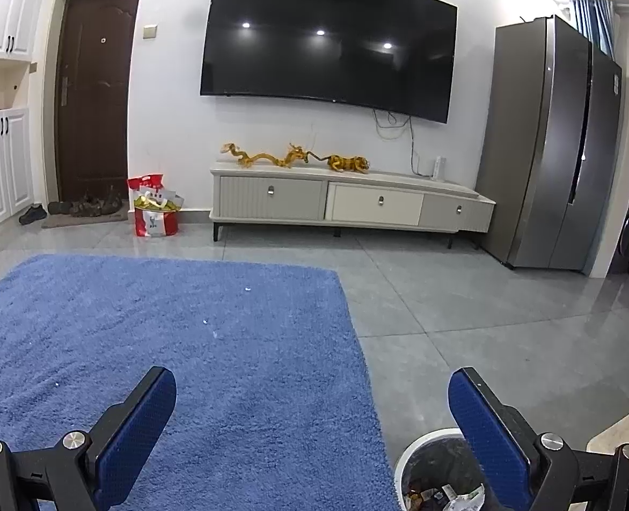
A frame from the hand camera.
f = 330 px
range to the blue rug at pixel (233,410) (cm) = 26.0
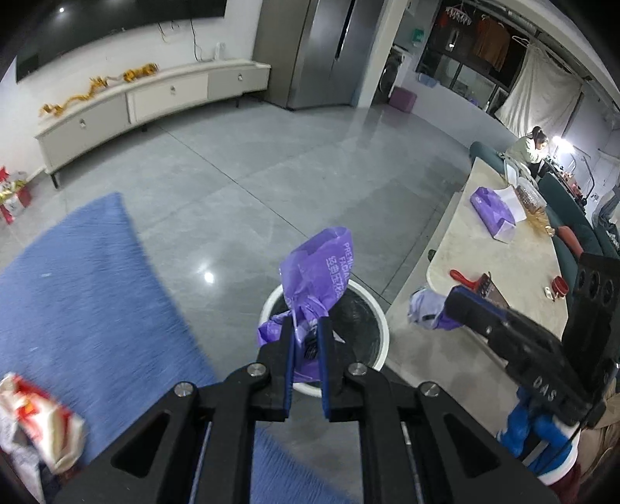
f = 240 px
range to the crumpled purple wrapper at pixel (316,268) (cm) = 14.3
